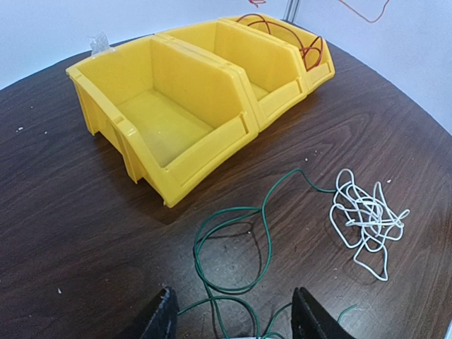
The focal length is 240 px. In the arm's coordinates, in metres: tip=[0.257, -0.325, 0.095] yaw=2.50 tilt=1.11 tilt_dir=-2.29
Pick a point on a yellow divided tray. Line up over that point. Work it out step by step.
Yellow divided tray: at (181, 97)
Going straight down, the gripper lands at: (218, 316)
Offset right in the image ≈ -0.057 m
Offset up in the image ≈ 0.230 m
Image right, in the arm's axes = (cos(yaw), sin(yaw)) = (cos(2.50), sin(2.50)) = (-0.801, 0.598)
Image up, in the arm's axes = (-sin(yaw), cos(yaw)) = (-0.598, -0.801)
Move = offset right × image right + offset up × image up = -0.057 × (-0.801, 0.598) + 0.230 × (-0.598, -0.801) = (-0.092, -0.218) m
New position = tip + move = (0.257, -0.325) + (-0.092, -0.218) = (0.165, -0.543) m
Distance to move = √((-0.092)² + (-0.218)²) = 0.237 m
Lined up before the move (within 0.02 m)? 0.237 ≥ 0.02, so no
